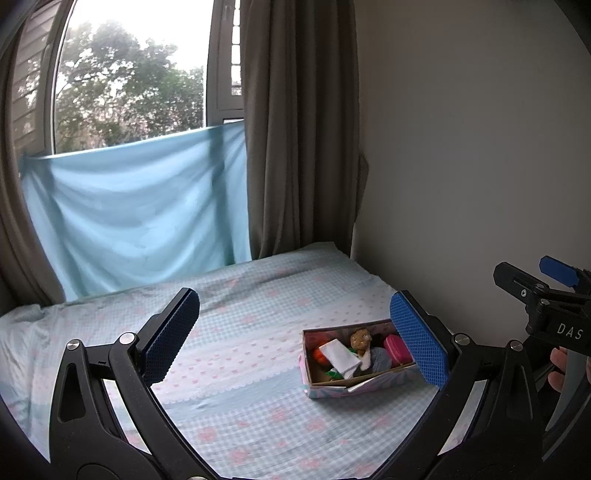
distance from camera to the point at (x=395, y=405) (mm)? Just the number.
417
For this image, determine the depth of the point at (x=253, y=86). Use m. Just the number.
0.77
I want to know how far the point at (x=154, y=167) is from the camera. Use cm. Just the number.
88
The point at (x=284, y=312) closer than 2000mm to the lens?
Yes
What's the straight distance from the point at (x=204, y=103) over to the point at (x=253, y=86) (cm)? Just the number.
30
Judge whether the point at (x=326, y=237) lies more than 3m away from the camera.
No
